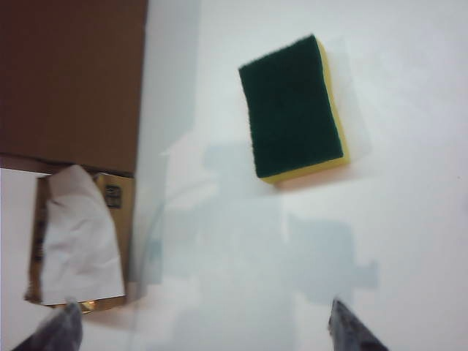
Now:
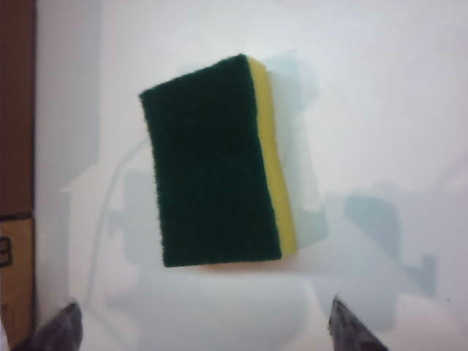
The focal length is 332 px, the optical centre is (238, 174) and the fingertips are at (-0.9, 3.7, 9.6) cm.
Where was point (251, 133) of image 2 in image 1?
[319, 80]
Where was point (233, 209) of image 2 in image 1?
[307, 130]
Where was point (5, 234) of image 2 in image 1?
[118, 184]
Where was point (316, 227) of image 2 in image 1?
[363, 146]
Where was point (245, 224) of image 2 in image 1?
[316, 138]
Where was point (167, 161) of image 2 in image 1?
[258, 108]
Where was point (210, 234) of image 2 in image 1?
[290, 149]
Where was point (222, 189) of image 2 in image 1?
[299, 119]
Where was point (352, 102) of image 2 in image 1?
[384, 63]
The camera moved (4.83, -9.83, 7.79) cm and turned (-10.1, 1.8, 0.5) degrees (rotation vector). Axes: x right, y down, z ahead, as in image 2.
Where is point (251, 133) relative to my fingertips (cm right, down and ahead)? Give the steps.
Match in image 1: (319, 80)
Lens distortion: small
Corrected for the turn = (319, 80) rotated by (10.1, -1.8, -0.5) degrees = (312, 13)
Disparity in y = 13 - 133 = -120 px
Pixels from centre = 13 - 174 = -161 px
Depth = (focal length · move down - pixels from centre · move ahead) / disparity = (332 · (-9.83) - (-161) · 7.79) / (-120) = (-3263.56 - (-1254.19)) / (-120) = -2009.37 / (-120) = 16.7 cm
Right of the camera = (x - centre x) · depth / focal length = (251 - 238) · 16.7 / 332 = 0.7 cm
Down from the camera = (y - centre y) · depth / focal length = (133 - 174) · 16.7 / 332 = -2.1 cm
From the fingertips = (right, down, depth) - fingertips = (0.7, -2.1, 16.7) - (-0.9, 3.7, 9.6) = (1.6, -5.8, 7.1) cm
If I closed now, would that point be between the fingertips? no
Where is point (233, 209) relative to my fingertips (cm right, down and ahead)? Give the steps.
Match in image 1: (307, 130)
Lens distortion: small
Corrected for the turn = (307, 130) rotated by (10.1, -1.8, -0.5) degrees = (298, 68)
Disparity in y = 68 - 209 = -141 px
Pixels from centre = 68 - 174 = -106 px
Depth = (focal length · move down - pixels from centre · move ahead) / disparity = (332 · (-9.83) - (-106) · 7.79) / (-141) = (-3263.56 - (-825.74)) / (-141) = -2437.82 / (-141) = 17.3 cm
Right of the camera = (x - centre x) · depth / focal length = (233 - 238) · 17.3 / 332 = -0.3 cm
Down from the camera = (y - centre y) · depth / focal length = (209 - 174) · 17.3 / 332 = 1.8 cm
From the fingertips = (right, down, depth) - fingertips = (-0.3, 1.8, 17.3) - (-0.9, 3.7, 9.6) = (0.6, -1.9, 7.7) cm
If I closed now, would that point be between the fingertips? no
